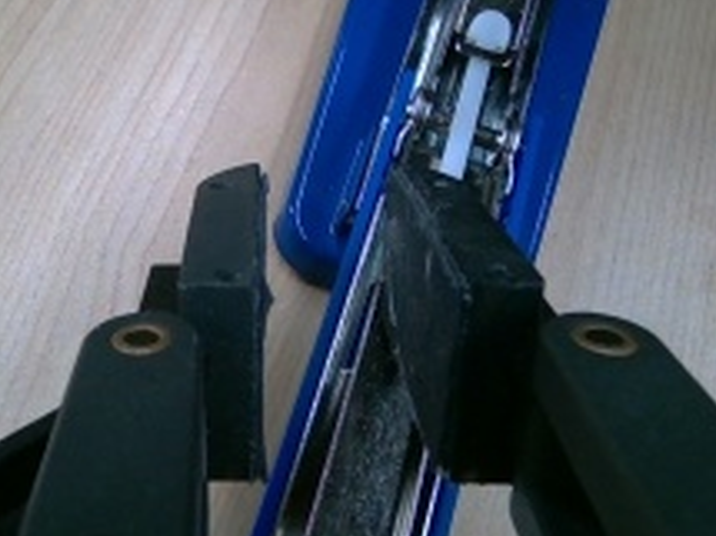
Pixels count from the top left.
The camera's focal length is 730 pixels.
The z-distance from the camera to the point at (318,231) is 13.5 cm.
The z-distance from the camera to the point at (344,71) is 14.8 cm.
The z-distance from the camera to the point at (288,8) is 16.3 cm.
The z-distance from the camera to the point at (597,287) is 15.6 cm.
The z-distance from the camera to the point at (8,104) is 14.2 cm.
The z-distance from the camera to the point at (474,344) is 7.6 cm.
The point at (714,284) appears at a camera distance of 16.2 cm.
